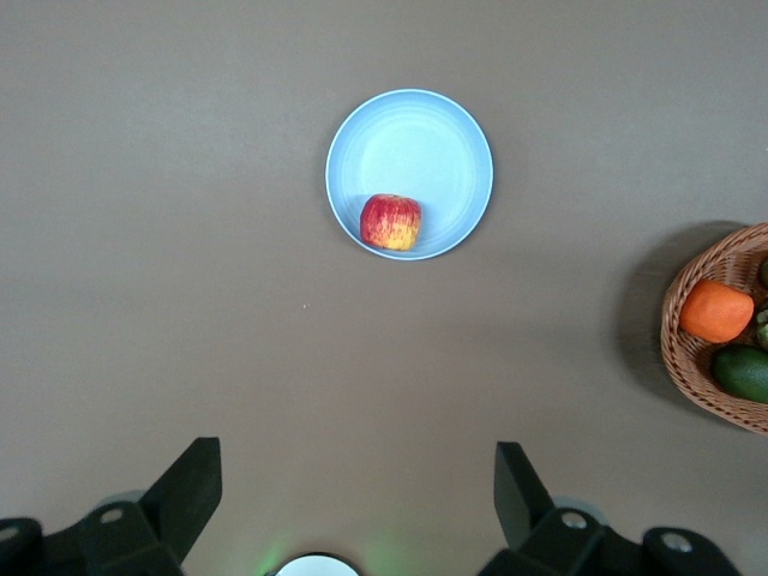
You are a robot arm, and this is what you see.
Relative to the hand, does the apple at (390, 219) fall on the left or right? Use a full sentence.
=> With respect to the fingers, the apple at (390, 219) is located on the right.
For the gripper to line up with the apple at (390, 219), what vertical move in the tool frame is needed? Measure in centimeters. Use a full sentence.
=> From the hand camera's perspective, the apple at (390, 219) is offset from the gripper centerline by 11.3 cm up.
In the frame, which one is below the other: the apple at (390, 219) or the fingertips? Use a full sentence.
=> In the frame, the fingertips are below the apple at (390, 219).
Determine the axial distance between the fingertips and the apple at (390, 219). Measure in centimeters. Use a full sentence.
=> The fingertips would draw level with the apple at (390, 219) after a forward move of 37.0 cm.
